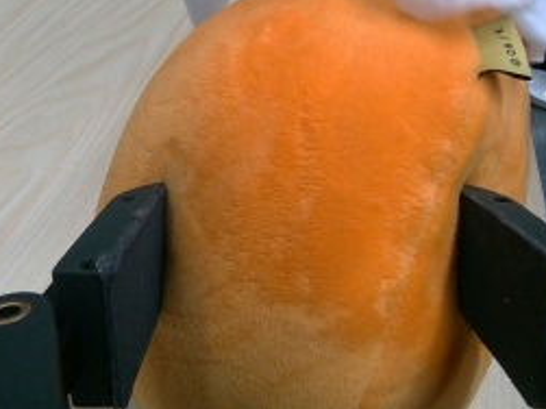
1. Distance of the small tan tag at (505,46) from the lens?
1) 1 inch
2) 2 inches
3) 4 inches
3) 4 inches
2. What is the true 3D distance from the small tan tag at (505,46) to the orange plush at (316,207)?
1) 2 inches
2) 9 inches
3) 19 inches
4) 4 inches
1) 2 inches
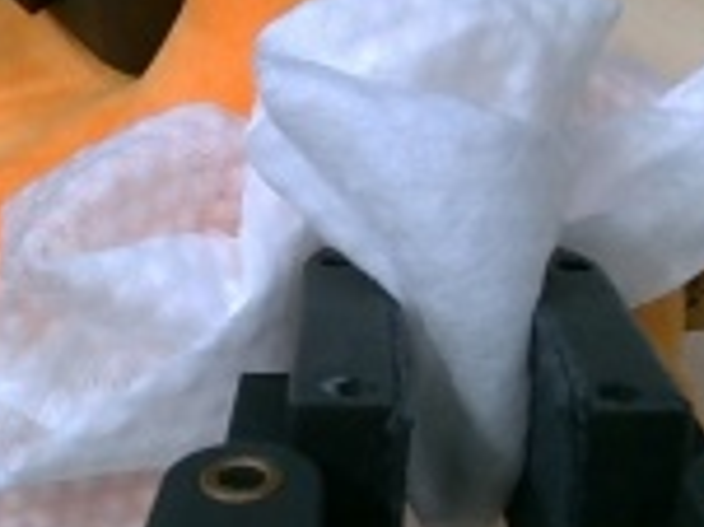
3. Distance of the wipe at (454,123) from the lens?
1) 3 inches
2) 5 inches
3) 8 inches
1) 3 inches
4. What is the true 3D distance from pixel (501,440) to the wipe at (454,123)?
1) 1 inch
2) 2 inches
1) 1 inch
